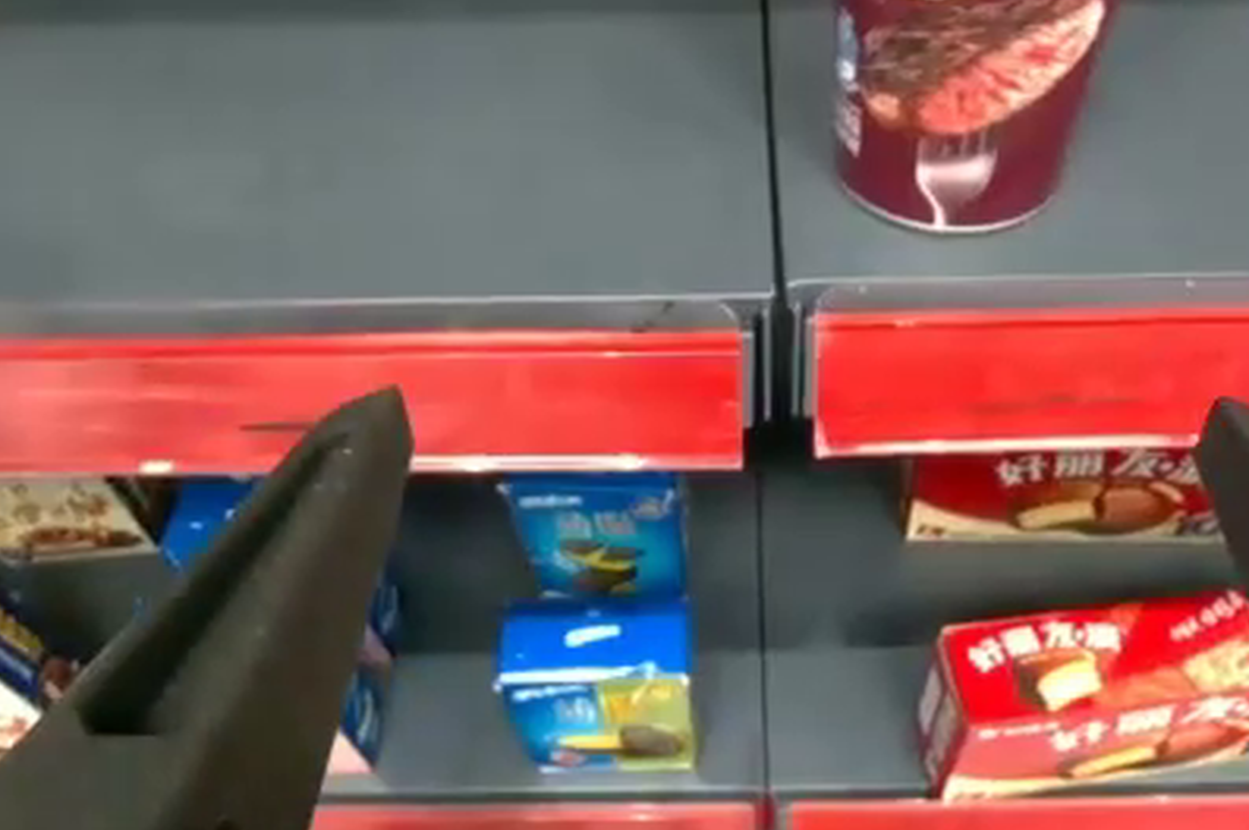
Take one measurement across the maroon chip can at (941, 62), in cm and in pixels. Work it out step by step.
Real size ≈ 6.2 cm
Opposite edges: (838, 62), (1093, 62)
Apparent size = 1093 - 838 = 255 px
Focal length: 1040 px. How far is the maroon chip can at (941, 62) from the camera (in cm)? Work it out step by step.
Depth = focal length * real size / apparent size = 1040 * 6.2 / 255 = 25.3 cm
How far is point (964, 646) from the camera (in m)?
0.511
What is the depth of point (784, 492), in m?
0.681
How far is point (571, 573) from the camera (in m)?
0.593
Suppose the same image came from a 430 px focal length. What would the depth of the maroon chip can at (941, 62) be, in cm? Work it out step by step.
Depth = focal length * real size / apparent size = 430 * 6.2 / 255 = 10.5 cm
